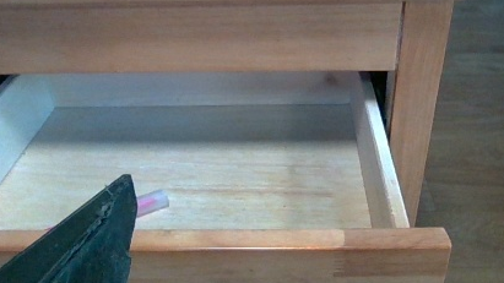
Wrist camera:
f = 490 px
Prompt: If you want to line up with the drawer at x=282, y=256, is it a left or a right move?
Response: Left

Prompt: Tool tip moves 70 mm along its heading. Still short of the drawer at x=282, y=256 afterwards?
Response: Yes

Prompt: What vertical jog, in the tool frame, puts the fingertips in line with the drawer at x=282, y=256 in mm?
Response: 137 mm down

